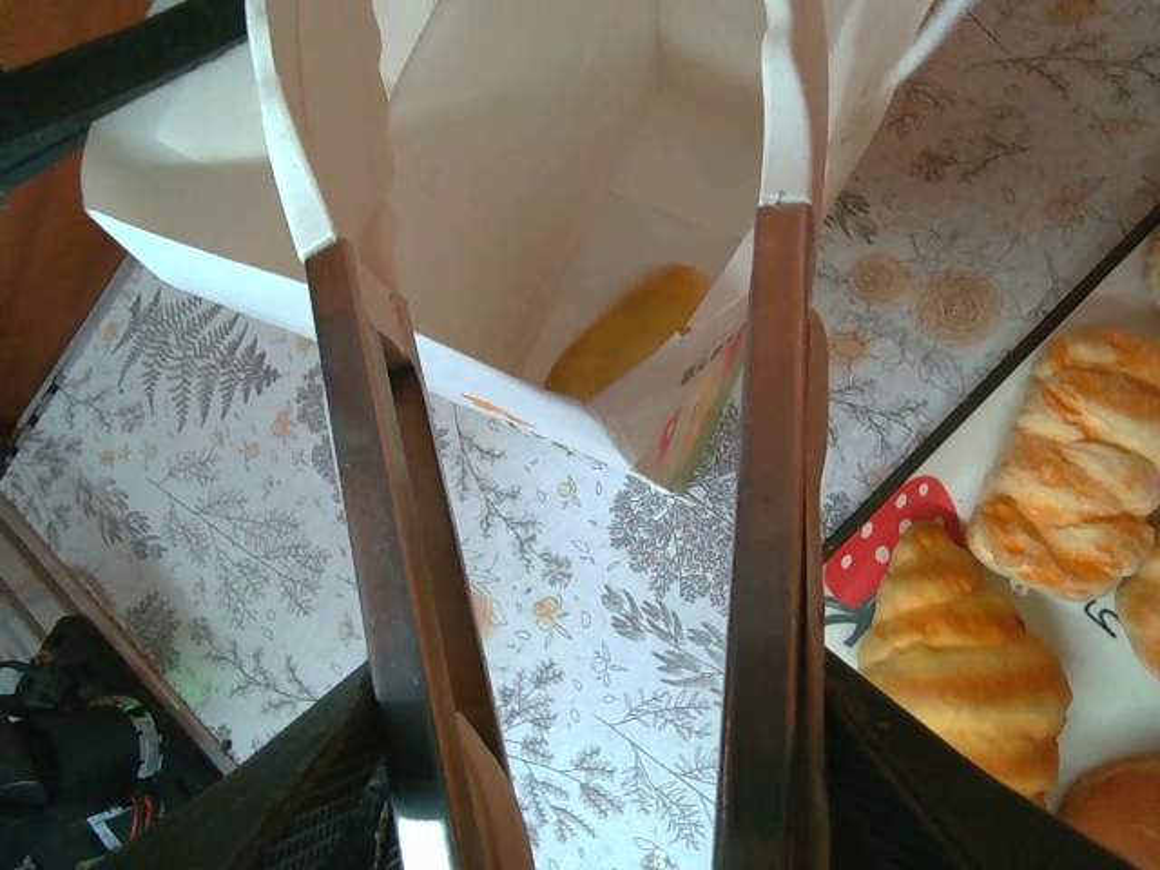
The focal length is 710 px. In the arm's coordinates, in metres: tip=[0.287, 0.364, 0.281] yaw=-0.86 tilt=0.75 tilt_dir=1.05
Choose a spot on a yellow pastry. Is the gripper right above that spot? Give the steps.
Yellow pastry: pixel (948, 647)
Where the gripper would land: (762, 625)
Error right in the picture ≈ 0.074 m
Error up in the picture ≈ -0.009 m
Picture right, in the arm's axes = (cos(yaw), sin(yaw)) = (cos(-0.86), sin(-0.86)) = (0.652, -0.758)
Picture up, in the arm's axes = (-sin(yaw), cos(yaw)) = (0.758, 0.652)
Move = error right × picture right + error up × picture up = 0.074 × (0.652, -0.758) + (-0.009) × (0.758, 0.652) = (0.041, -0.062) m
New position = tip + move = (0.287, 0.364) + (0.041, -0.062) = (0.328, 0.302) m
Length of the move = √(0.041² + (-0.062)²) = 0.074 m
Lined up (within 0.02 m)? 0.074 ≥ 0.02, so no
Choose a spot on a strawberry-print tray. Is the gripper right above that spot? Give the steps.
Strawberry-print tray: pixel (1113, 716)
Where the gripper would land: (762, 625)
Error right in the picture ≈ 0.140 m
Error up in the picture ≈ -0.038 m
Picture right, in the arm's axes = (cos(yaw), sin(yaw)) = (cos(-0.86), sin(-0.86)) = (0.652, -0.758)
Picture up, in the arm's axes = (-sin(yaw), cos(yaw)) = (0.758, 0.652)
Move = error right × picture right + error up × picture up = 0.140 × (0.652, -0.758) + (-0.038) × (0.758, 0.652) = (0.062, -0.131) m
New position = tip + move = (0.287, 0.364) + (0.062, -0.131) = (0.349, 0.233) m
Length of the move = √(0.062² + (-0.131)²) = 0.145 m
Lined up (within 0.02 m)? 0.145 ≥ 0.02, so no
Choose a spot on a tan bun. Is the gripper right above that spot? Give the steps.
Tan bun: pixel (1110, 805)
Where the gripper would land: (762, 625)
Error right in the picture ≈ 0.126 m
Error up in the picture ≈ -0.067 m
Picture right, in the arm's axes = (cos(yaw), sin(yaw)) = (cos(-0.86), sin(-0.86)) = (0.652, -0.758)
Picture up, in the arm's axes = (-sin(yaw), cos(yaw)) = (0.758, 0.652)
Move = error right × picture right + error up × picture up = 0.126 × (0.652, -0.758) + (-0.067) × (0.758, 0.652) = (0.031, -0.139) m
New position = tip + move = (0.287, 0.364) + (0.031, -0.139) = (0.318, 0.225) m
Length of the move = √(0.031² + (-0.139)²) = 0.142 m
Lined up (within 0.02 m)? 0.142 ≥ 0.02, so no
